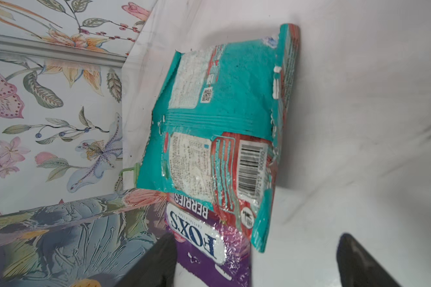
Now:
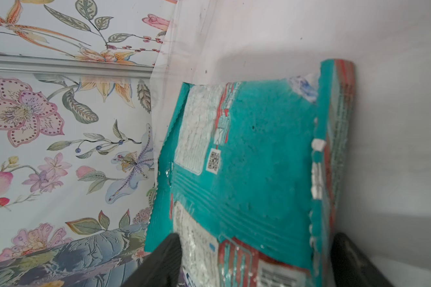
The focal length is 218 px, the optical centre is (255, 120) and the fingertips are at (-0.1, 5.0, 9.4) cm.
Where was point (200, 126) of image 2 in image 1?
[194, 77]
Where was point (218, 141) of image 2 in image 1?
[210, 81]
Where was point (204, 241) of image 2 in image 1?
[199, 146]
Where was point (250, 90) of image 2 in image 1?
[234, 46]
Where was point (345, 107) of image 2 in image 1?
[293, 51]
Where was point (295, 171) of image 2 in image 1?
[263, 86]
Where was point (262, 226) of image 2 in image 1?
[243, 118]
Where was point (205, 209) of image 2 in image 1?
[200, 126]
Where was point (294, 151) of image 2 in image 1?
[263, 75]
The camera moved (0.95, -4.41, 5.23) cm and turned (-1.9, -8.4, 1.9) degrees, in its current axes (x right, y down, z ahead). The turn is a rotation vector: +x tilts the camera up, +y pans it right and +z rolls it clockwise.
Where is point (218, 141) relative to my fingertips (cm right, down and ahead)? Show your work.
Match in image 1: (210, 81)
Lens distortion: small, but non-square pixels can throw off triangulation
Depth by eye ≈ 12.1 cm
Right of the camera = (x - centre x) · depth / focal length = (218 - 255) · 12.1 / 218 = -2.1 cm
Down from the camera = (y - centre y) · depth / focal length = (141 - 120) · 12.1 / 218 = 1.2 cm
From the fingertips = (right, down, depth) - fingertips = (-2.1, 1.2, 12.1) - (-0.1, 5.0, 9.4) = (-2.0, -3.8, 2.7) cm
If I closed now, would that point be between the fingertips? no
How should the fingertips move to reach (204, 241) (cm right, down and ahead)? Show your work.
Match in image 1: (199, 146)
Lens distortion: small
Without the rotation = (199, 146) rotated by (1.9, 8.4, -1.9) degrees = (233, 139)
Shift in y = 139 - 241 = -102 px
Pixels from centre = 139 - 120 = 19 px
Depth = (focal length · move down - pixels from centre · move ahead) / shift = (218 · (-4.41) - 19 · 5.23) / (-102) = (-961.38 - 99.37) / (-102) = -1060.75 / (-102) = 10.4 cm
Right of the camera ≈ -2.4 cm
Down from the camera ≈ 5.4 cm
From the fingertips = (right, down, depth) - fingertips = (-2.4, 5.4, 10.4) - (-0.1, 5.0, 9.4) = (-2.3, 0.4, 1.0) cm
If I closed now, would that point be between the fingertips? maybe
